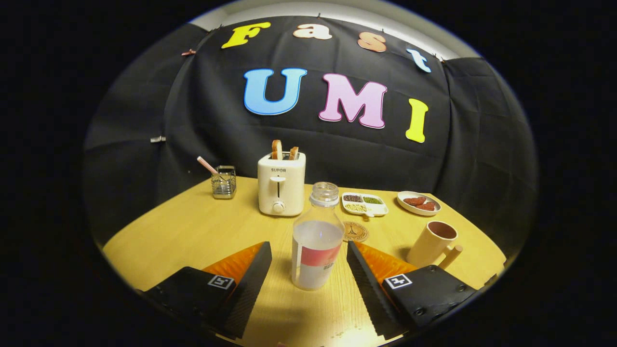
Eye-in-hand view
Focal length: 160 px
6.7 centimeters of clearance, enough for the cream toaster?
nope
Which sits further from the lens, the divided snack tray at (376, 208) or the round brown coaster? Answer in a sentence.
Comparing how far the round brown coaster and the divided snack tray at (376, 208) are from the camera, the farther is the divided snack tray.
